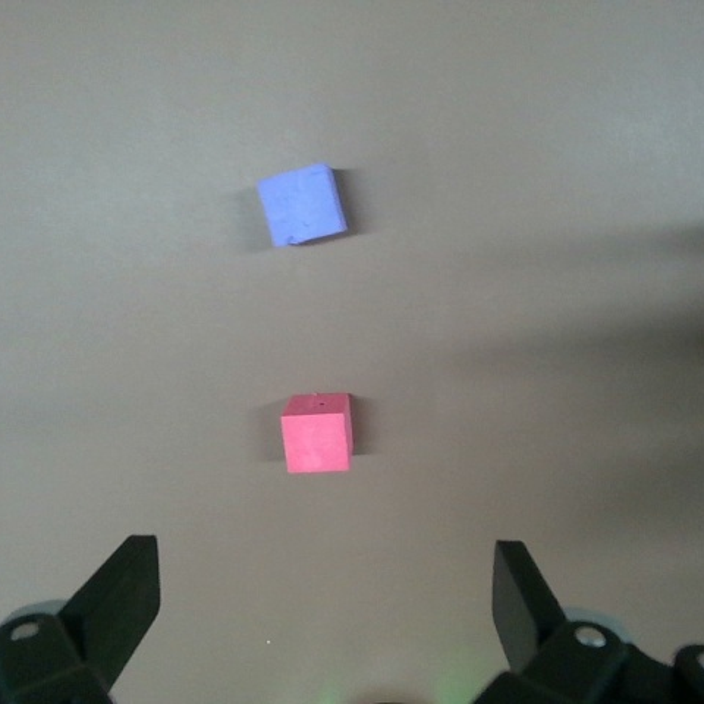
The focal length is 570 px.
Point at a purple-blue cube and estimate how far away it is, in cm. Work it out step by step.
Position in the image: (301, 198)
Opposite edges: (266, 214), (338, 196)
Size in pixels = sqrt((338 - 266)^2 + (214 - 196)^2) = 74 px
Real size ≈ 6.5 cm
Depth = focal length * real size / size in pixels = 570 * 6.5 / 74 = 50.1 cm
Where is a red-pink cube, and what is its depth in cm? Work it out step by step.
Position in the image: (317, 418)
Opposite edges: (314, 395), (319, 471)
Size in pixels = sqrt((319 - 314)^2 + (471 - 395)^2) = 76 px
Real size ≈ 7.6 cm
Depth = focal length * real size / size in pixels = 570 * 7.6 / 76 = 57.0 cm
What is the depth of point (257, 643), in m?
0.672
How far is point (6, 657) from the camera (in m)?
0.101
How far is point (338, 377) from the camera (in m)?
0.585
